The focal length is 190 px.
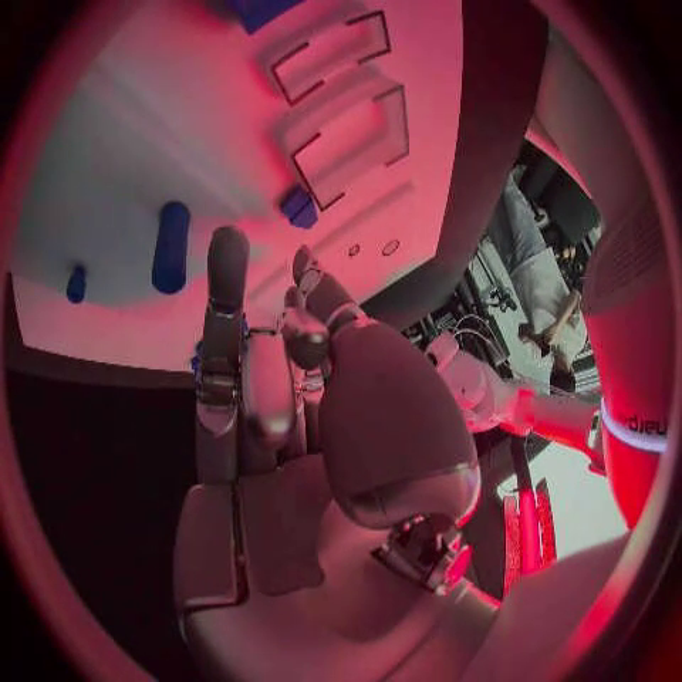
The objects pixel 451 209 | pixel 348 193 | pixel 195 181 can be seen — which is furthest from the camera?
pixel 451 209

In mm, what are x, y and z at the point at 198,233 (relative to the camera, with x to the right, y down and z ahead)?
(-89, -55, 96)

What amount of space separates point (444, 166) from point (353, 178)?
105mm

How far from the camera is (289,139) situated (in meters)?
0.08

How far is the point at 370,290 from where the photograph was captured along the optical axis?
28.2 centimetres

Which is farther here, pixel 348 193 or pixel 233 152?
pixel 348 193

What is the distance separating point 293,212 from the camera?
0.12 metres

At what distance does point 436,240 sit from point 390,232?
11.5cm

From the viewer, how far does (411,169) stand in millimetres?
128

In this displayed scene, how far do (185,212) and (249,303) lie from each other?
0.11 meters

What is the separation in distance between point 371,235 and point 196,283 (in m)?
0.16

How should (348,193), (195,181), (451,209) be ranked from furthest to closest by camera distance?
(451,209) > (348,193) > (195,181)

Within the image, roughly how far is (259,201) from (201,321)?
118 millimetres

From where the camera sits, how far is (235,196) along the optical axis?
0.09 metres

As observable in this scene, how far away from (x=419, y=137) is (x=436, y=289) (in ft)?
1.29

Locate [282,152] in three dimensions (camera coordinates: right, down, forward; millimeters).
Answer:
(-31, -85, 86)

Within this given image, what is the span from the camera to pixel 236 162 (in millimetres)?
77

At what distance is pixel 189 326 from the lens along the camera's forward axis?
0.16m

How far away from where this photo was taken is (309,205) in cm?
11.6

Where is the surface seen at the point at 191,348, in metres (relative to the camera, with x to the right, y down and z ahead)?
(-0.173, 0.008, 0.188)

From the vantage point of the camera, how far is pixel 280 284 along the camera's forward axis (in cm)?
18.0

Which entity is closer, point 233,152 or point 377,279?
point 233,152

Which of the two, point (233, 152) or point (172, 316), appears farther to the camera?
point (172, 316)
